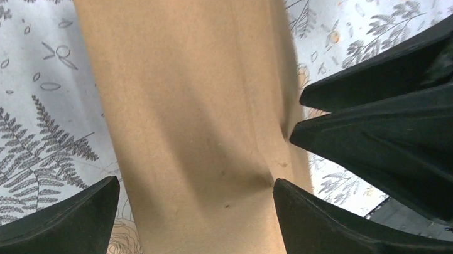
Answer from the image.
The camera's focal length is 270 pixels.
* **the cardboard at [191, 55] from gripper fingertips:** 6.7 centimeters
